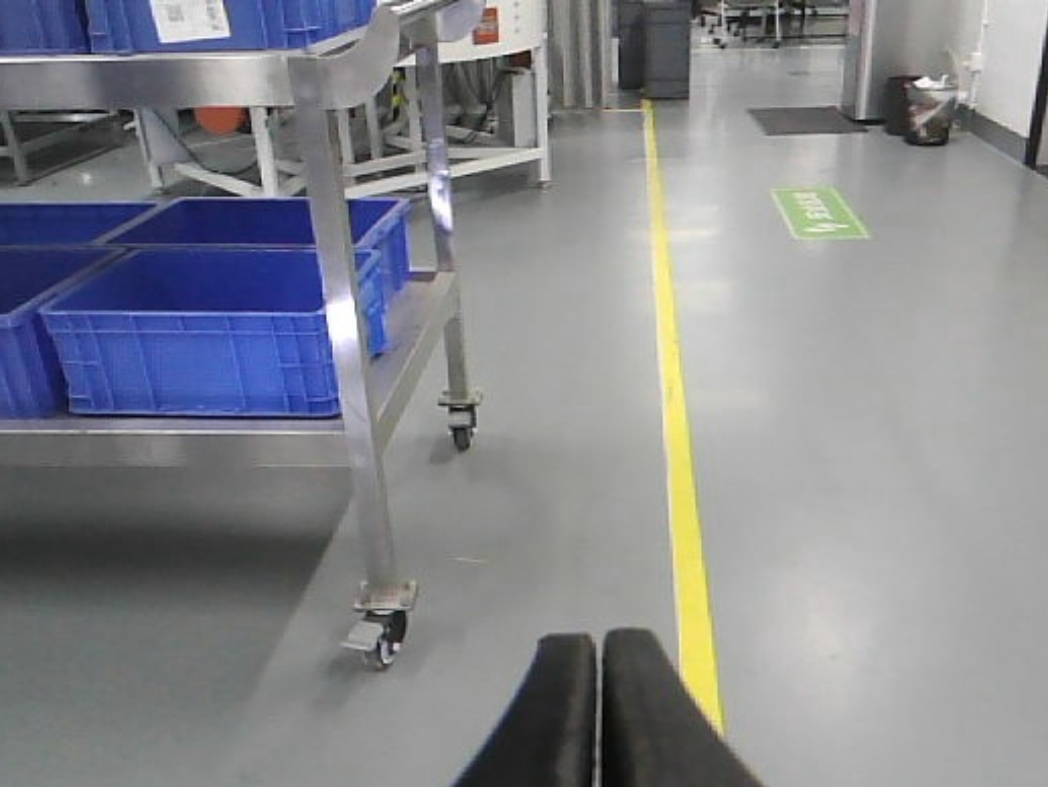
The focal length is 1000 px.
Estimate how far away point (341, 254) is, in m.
1.309
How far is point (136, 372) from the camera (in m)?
1.476
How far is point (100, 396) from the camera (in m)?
1.501
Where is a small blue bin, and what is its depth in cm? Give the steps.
Pixel: (179, 333)
Opposite edges: (51, 333), (327, 333)
Size in pixels = 327 - 51 = 276 px
Actual size ≈ 40.1 cm
Distance from the camera = focal length · actual size / size in pixels = 1000 · 40.1 / 276 = 145.3 cm
